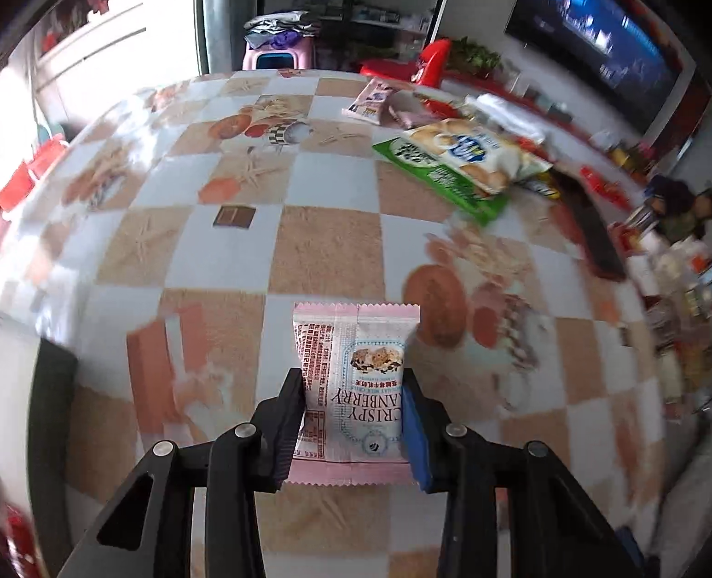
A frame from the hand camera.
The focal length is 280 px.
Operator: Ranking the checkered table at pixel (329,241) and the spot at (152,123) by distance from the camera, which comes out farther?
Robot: As for the checkered table at pixel (329,241) and the spot at (152,123), the farther away is the spot at (152,123).
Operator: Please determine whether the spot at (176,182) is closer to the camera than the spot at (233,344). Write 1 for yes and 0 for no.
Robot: 0
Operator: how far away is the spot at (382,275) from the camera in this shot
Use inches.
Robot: The camera depth at the spot at (382,275) is 6.0 in.
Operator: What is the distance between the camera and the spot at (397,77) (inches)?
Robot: From the lens, the spot at (397,77) is about 38.2 in away.
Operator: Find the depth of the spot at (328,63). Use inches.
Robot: The camera sees the spot at (328,63) at a depth of 44.8 in.
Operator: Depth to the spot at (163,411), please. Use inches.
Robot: Measured from the camera, the spot at (163,411) is 3.9 in away.
